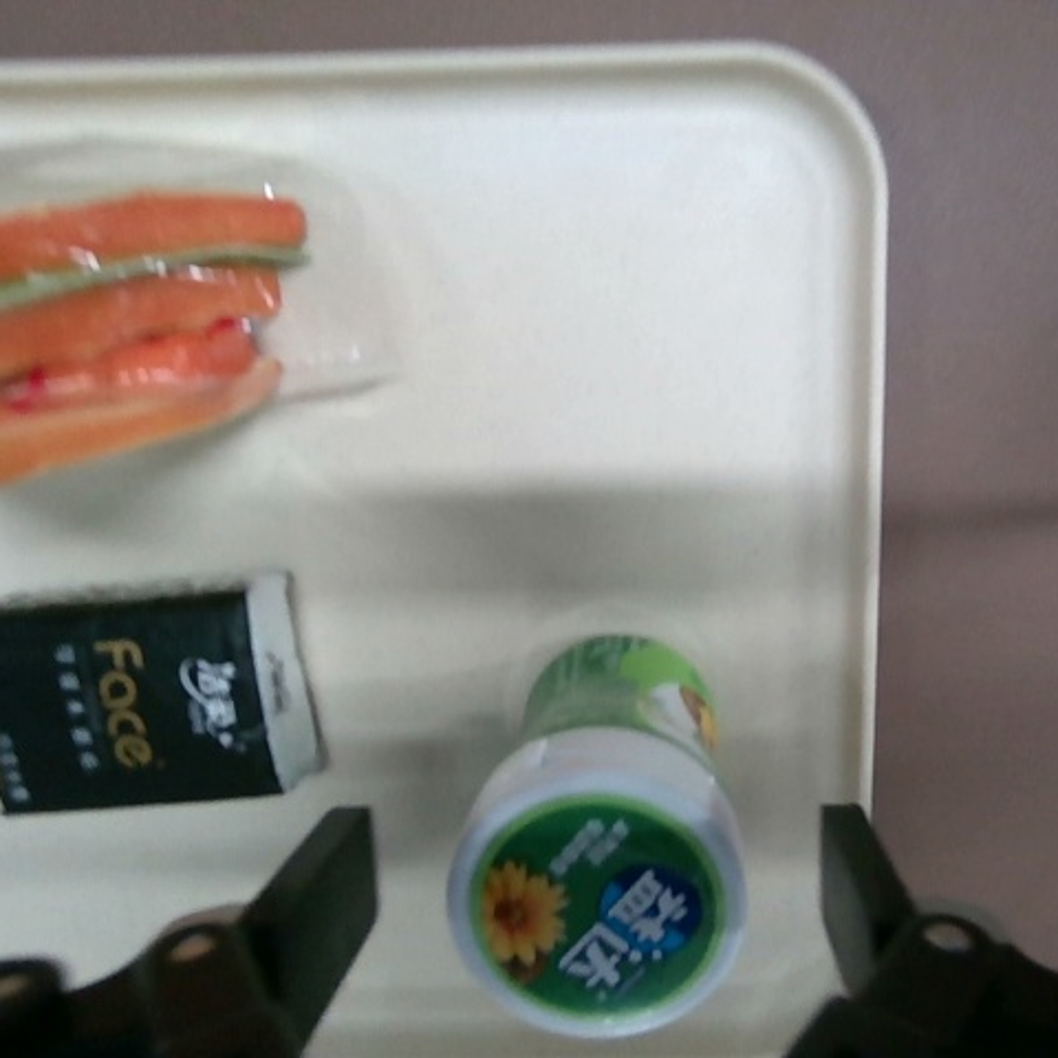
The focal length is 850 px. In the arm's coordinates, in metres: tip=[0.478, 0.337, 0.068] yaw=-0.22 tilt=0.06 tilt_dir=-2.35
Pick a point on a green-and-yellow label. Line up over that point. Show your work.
Green-and-yellow label: at (596, 893)
Spot straight below the gripper: (604, 822)
Gap right in the image ~ -0.001 m
Gap up in the image ~ -0.009 m
Image right, in the arm's axes = (cos(yaw), sin(yaw)) = (cos(-0.22), sin(-0.22)) = (0.976, -0.218)
Image up, in the arm's axes = (-sin(yaw), cos(yaw)) = (0.218, 0.976)
Move = gap right * image right + gap up * image up = -0.001 * (0.976, -0.218) + (-0.009) * (0.218, 0.976) = (-0.003, -0.009) m
Target = tip + move = (0.478, 0.337) + (-0.003, -0.009) = (0.475, 0.328) m
Length of the move = sqrt((-0.003)**2 + (-0.009)**2) = 0.009 m
Already lined up (within 0.02 m)? 0.009 < 0.02, so yes
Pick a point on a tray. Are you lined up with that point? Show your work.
Tray: at (627, 428)
Spot straight below the gripper: (604, 822)
Gap right in the image ~ 0.000 m
Gap up in the image ~ 0.067 m
Image right, in the arm's axes = (cos(yaw), sin(yaw)) = (cos(-0.22), sin(-0.22)) = (0.976, -0.218)
Image up, in the arm's axes = (-sin(yaw), cos(yaw)) = (0.218, 0.976)
Move = gap right * image right + gap up * image up = 0.000 * (0.976, -0.218) + 0.067 * (0.218, 0.976) = (0.015, 0.065) m
Target = tip + move = (0.478, 0.337) + (0.015, 0.065) = (0.493, 0.402) m
Length of the move = sqrt(0.015**2 + 0.065**2) = 0.067 m
Lined up (within 0.02 m)? 0.067 >= 0.02, so no
